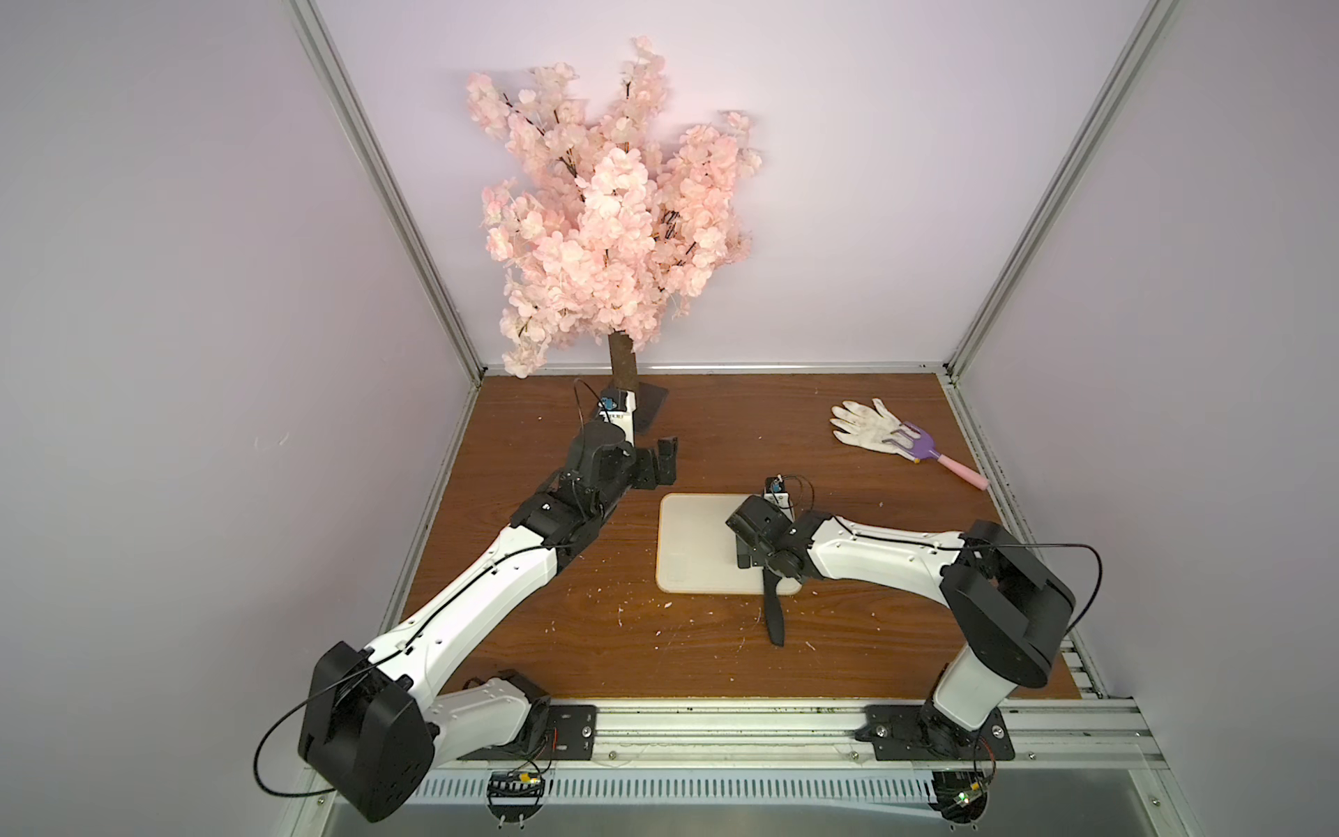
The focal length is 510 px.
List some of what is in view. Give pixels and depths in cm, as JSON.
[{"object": "white work glove", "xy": [856, 423], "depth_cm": 112.3}, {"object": "pink cherry blossom tree", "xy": [600, 264], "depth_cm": 65.9}, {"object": "purple pink toy rake", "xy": [923, 449], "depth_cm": 106.5}]
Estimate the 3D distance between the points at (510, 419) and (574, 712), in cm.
62.5
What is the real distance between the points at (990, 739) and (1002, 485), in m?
0.528
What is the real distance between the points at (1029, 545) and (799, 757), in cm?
60.9
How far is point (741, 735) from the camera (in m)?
0.761
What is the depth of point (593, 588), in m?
0.896
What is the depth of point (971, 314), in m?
1.155
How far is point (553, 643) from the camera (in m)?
0.837
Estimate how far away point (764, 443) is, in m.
1.103
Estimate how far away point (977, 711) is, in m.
0.592
